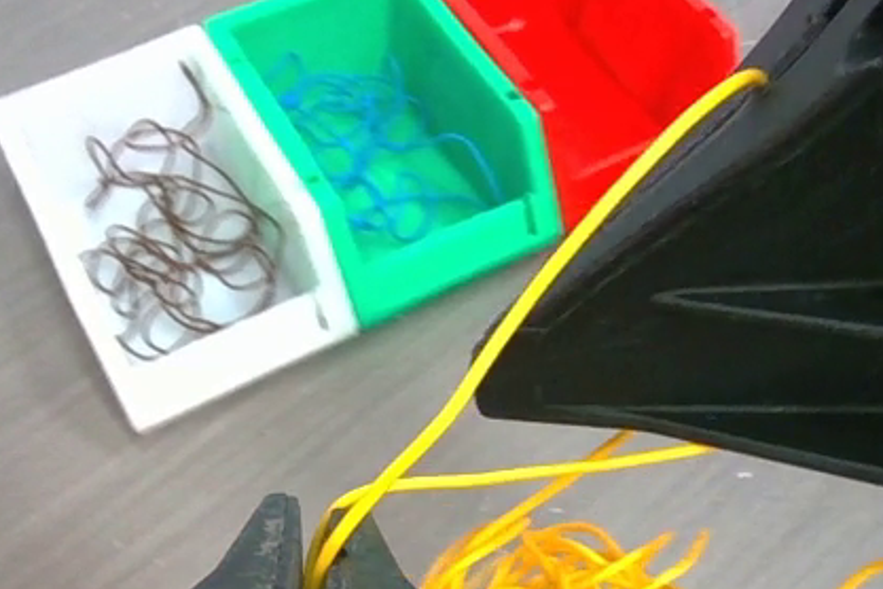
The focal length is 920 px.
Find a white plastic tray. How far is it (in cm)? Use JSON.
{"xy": [130, 87], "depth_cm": 48.2}
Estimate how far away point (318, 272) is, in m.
0.439
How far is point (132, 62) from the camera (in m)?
0.474
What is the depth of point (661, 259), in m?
0.128
